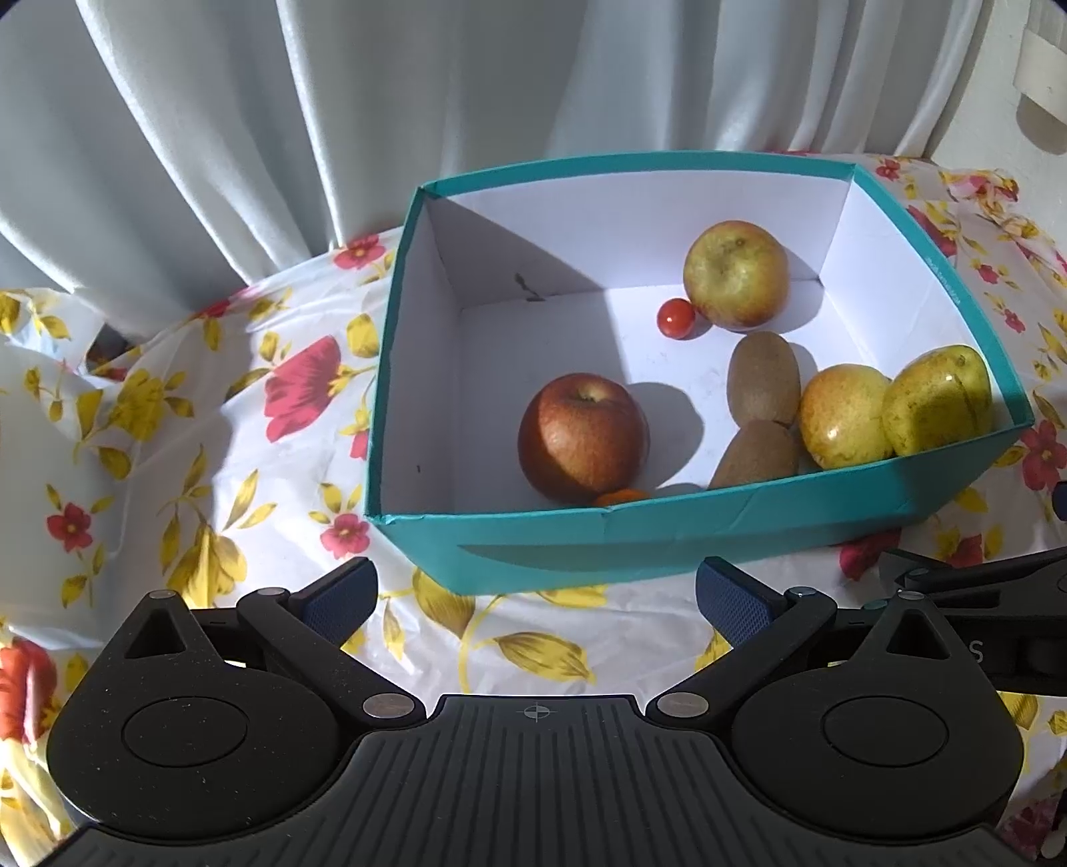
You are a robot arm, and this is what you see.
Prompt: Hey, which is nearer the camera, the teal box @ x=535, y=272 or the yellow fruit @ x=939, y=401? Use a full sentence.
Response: Comparing the teal box @ x=535, y=272 and the yellow fruit @ x=939, y=401, the smaller distance from the camera belongs to the yellow fruit.

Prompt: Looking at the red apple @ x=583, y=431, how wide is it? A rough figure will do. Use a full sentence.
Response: To grasp the red apple @ x=583, y=431, the gripper must open about 64mm.

